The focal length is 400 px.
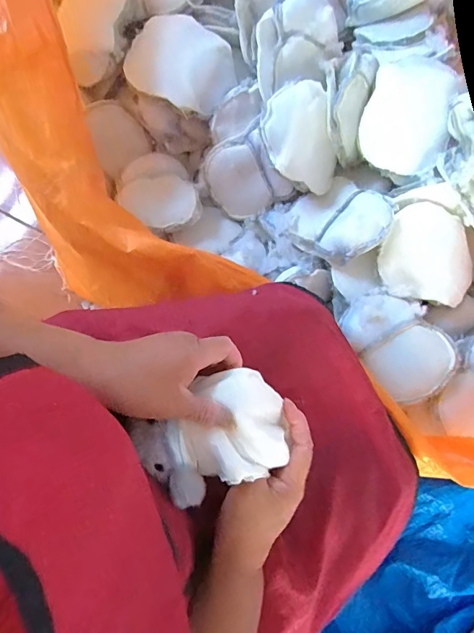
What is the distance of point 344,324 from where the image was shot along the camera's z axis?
62.6cm

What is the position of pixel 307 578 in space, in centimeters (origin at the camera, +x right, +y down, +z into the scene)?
(6.9, 25.5, 39.3)

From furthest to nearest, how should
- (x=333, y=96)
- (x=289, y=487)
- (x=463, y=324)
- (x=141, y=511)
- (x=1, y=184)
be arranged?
(x=1, y=184) > (x=463, y=324) > (x=333, y=96) > (x=289, y=487) > (x=141, y=511)

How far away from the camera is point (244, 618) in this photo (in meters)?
0.325

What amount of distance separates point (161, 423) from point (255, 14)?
654 millimetres

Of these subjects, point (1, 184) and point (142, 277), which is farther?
point (1, 184)

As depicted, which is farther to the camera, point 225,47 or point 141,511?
point 225,47

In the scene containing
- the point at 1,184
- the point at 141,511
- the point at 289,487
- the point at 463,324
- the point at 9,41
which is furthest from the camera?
the point at 1,184

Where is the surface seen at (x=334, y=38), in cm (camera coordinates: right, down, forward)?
(15.1, -42.9, 62.2)

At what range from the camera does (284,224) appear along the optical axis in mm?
680

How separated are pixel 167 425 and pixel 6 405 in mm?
155

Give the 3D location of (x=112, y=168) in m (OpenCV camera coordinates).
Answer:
(-0.242, -0.288, 0.783)

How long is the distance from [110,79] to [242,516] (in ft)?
2.454

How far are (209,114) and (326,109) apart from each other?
0.628 ft

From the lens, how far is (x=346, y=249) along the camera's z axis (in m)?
0.616

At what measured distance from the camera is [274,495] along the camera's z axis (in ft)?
1.150

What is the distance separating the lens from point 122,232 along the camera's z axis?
1.890 feet

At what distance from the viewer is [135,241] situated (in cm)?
57.7

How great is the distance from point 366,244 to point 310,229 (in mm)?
100

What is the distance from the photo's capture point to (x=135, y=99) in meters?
0.696

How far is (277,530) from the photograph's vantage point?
351 millimetres

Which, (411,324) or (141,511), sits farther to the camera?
(411,324)

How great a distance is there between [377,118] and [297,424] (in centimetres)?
51.1
